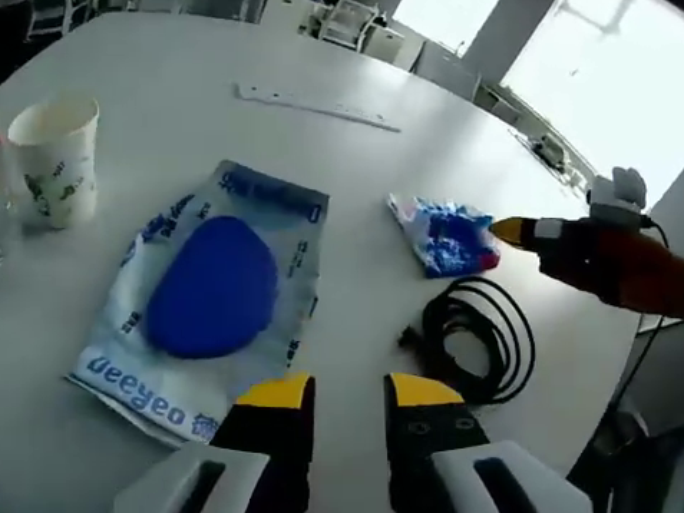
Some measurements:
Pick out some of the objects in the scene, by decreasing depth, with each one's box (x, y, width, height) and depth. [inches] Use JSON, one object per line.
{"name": "white chair", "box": [413, 42, 67, 60], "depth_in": 50.9}
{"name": "white plastic strip", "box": [237, 83, 165, 49], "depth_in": 15.2}
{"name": "blue and white packet", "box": [387, 195, 113, 83], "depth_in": 12.7}
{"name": "coiled black cable", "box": [399, 277, 136, 127], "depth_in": 9.6}
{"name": "blue oval object", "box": [145, 216, 133, 142], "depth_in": 6.8}
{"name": "blue and white packet", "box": [67, 160, 261, 286], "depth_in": 4.8}

